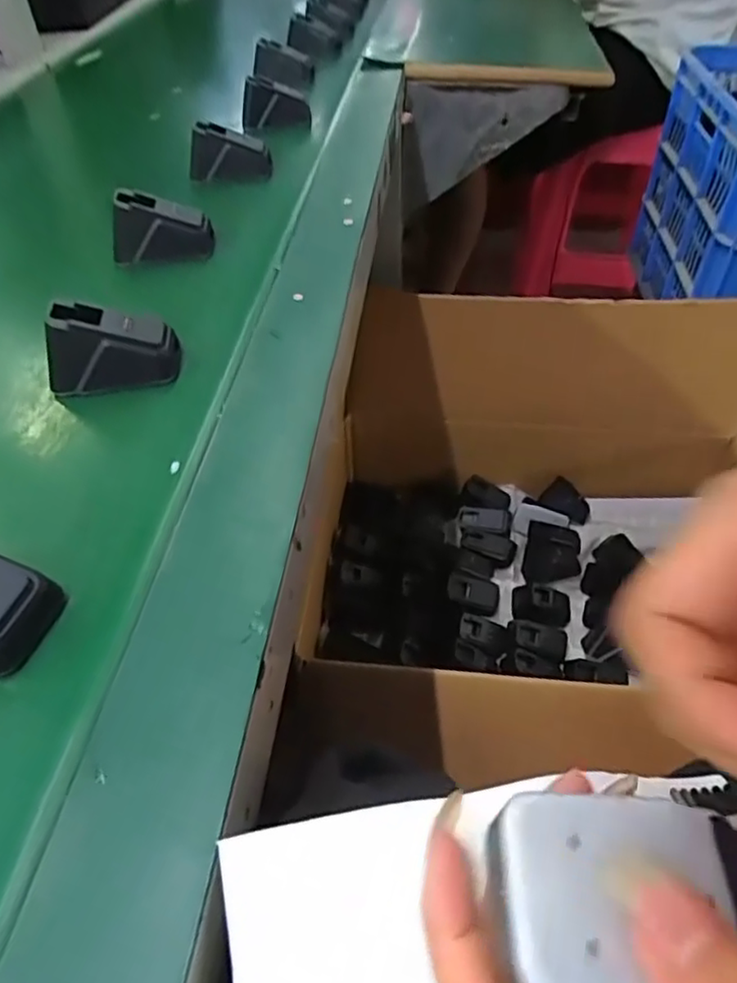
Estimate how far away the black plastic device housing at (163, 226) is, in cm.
46.0
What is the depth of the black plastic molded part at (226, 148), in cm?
55.9
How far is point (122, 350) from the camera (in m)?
0.338
